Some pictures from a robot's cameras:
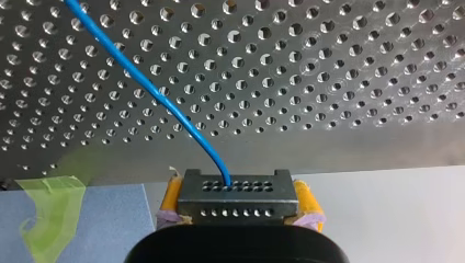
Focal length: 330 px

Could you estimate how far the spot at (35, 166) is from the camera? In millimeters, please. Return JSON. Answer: {"value_mm": 333}
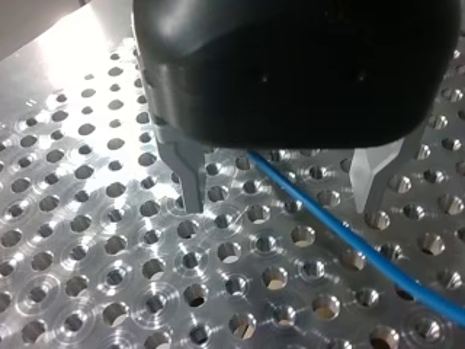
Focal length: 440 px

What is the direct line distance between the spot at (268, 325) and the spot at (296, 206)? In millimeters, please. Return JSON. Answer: {"value_mm": 50}
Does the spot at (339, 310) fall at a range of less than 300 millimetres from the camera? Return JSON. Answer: {"value": true}
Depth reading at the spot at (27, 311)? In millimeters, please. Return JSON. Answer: {"value_mm": 160}
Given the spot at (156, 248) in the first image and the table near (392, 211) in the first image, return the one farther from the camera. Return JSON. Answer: {"value": "table near (392, 211) in the first image"}
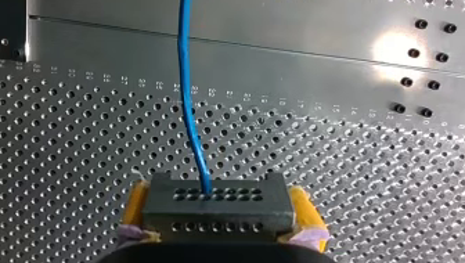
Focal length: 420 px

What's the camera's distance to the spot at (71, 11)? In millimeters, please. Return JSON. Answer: {"value_mm": 445}
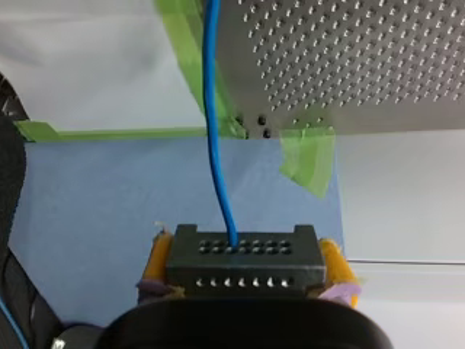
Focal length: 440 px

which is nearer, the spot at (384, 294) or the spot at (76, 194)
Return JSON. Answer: {"value": "spot at (76, 194)"}
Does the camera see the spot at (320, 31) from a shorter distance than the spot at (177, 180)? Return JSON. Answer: {"value": true}
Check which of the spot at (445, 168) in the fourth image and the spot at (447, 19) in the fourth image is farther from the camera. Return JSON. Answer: {"value": "spot at (445, 168) in the fourth image"}
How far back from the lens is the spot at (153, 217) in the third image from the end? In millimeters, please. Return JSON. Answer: {"value_mm": 180}
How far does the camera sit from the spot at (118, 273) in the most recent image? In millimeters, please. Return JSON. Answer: {"value_mm": 913}
